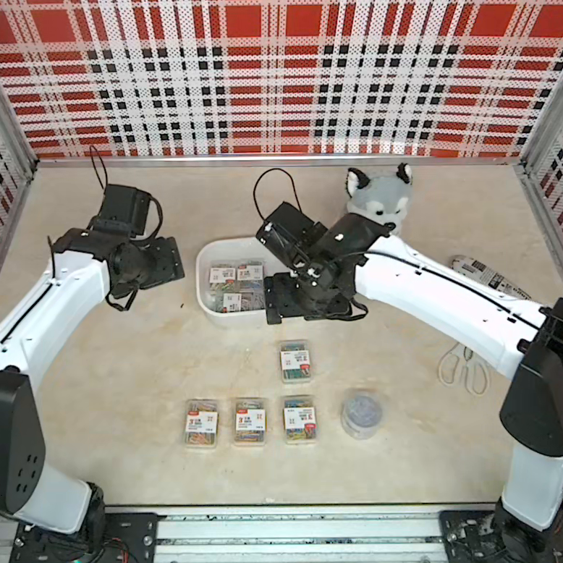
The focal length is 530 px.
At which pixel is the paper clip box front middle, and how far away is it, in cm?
(203, 415), 84.8 cm
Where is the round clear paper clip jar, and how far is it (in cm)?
(360, 415), 84.2 cm
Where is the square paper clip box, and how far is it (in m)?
(299, 415), 0.844 m
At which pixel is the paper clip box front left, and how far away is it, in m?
(250, 414), 0.846 m
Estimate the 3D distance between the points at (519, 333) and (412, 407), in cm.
45.6
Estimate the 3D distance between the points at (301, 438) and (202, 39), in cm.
75.0
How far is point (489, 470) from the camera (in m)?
0.828
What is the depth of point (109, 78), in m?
1.114
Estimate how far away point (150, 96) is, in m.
1.160
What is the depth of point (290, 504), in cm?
78.6
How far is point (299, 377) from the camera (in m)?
0.893
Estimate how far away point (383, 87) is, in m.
1.153
